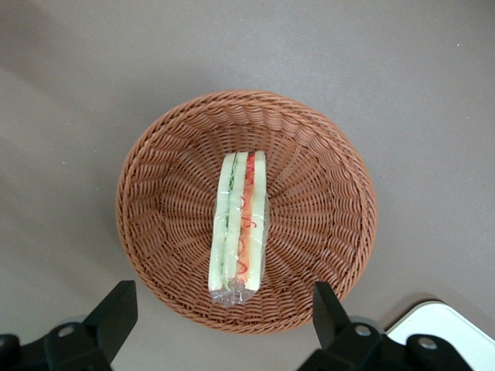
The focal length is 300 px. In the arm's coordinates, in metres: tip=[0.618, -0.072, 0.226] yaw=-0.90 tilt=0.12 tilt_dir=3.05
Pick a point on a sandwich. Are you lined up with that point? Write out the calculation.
Sandwich: at (240, 228)
Spot straight below the gripper: (248, 206)
Gap right in the picture ≈ -0.007 m
Gap up in the picture ≈ -0.019 m
Picture right, in the arm's axes = (cos(yaw), sin(yaw)) = (cos(-0.90), sin(-0.90)) = (0.622, -0.783)
Picture up, in the arm's axes = (-sin(yaw), cos(yaw)) = (0.783, 0.622)
Move = gap right · picture right + gap up · picture up = -0.007 · (0.622, -0.783) + (-0.019) · (0.783, 0.622) = (-0.019, -0.006) m
New position = tip + move = (0.618, -0.072) + (-0.019, -0.006) = (0.599, -0.078) m
Length of the move = √((-0.019)² + (-0.006)²) = 0.01992 m
Lined up (within 0.02 m)? 0.01992 < 0.02, so yes
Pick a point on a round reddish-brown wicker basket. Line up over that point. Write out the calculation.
Round reddish-brown wicker basket: at (154, 194)
Spot straight below the gripper: (248, 206)
Gap right in the picture ≈ -0.123 m
Gap up in the picture ≈ -0.007 m (measured in the arm's xy plane; from this camera angle, the point appears above the landing spot)
Picture right, in the arm's axes = (cos(yaw), sin(yaw)) = (cos(-0.90), sin(-0.90)) = (0.622, -0.783)
Picture up, in the arm's axes = (-sin(yaw), cos(yaw)) = (0.783, 0.622)
Move = gap right · picture right + gap up · picture up = -0.123 · (0.622, -0.783) + (-0.007) · (0.783, 0.622) = (-0.082, 0.092) m
New position = tip + move = (0.618, -0.072) + (-0.082, 0.092) = (0.536, 0.020) m
Length of the move = √((-0.082)² + 0.092²) = 0.123 m
Lined up to begin with (within 0.02 m)? 0.123 ≥ 0.02, so no
